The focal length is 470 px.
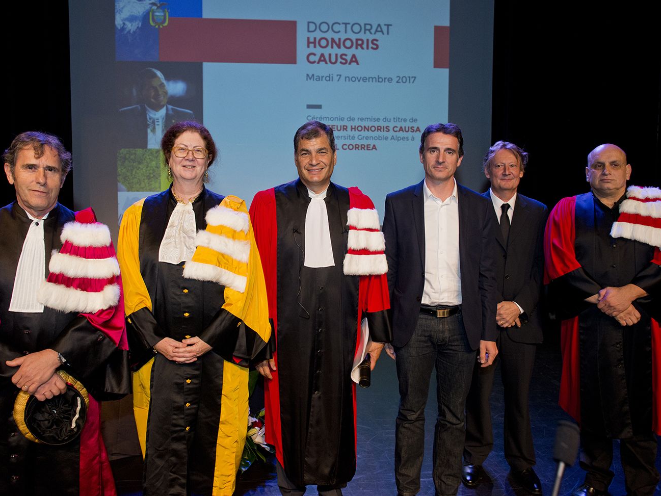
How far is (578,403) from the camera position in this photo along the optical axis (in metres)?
2.69

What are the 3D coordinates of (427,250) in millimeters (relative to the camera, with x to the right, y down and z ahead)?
(494, 10, 2425)

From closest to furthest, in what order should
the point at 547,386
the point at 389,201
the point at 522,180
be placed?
the point at 389,201, the point at 547,386, the point at 522,180

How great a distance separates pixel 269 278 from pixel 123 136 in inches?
133

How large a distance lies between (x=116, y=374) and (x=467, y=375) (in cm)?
165

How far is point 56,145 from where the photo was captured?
1926 mm

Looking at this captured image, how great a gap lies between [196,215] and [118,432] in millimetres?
1628

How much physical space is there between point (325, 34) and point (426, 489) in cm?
418

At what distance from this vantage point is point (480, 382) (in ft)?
9.22

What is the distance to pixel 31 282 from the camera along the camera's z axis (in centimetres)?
184

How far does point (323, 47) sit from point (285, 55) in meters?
0.40

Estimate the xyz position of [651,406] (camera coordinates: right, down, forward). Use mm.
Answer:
(1694, 837, 2561)

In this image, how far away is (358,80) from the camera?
4.89 m

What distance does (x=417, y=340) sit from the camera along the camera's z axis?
240 cm

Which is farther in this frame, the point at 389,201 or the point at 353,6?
the point at 353,6

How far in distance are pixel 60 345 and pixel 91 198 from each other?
3509 millimetres

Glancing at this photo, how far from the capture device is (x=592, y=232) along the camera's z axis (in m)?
2.63

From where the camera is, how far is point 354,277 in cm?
229

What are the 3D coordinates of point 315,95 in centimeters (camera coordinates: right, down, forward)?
(-16, -158, 488)

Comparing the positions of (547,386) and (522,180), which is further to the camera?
(522,180)

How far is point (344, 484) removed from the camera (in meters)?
2.31

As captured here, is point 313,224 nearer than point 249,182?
Yes

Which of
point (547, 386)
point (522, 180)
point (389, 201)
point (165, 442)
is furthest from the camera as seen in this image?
point (522, 180)
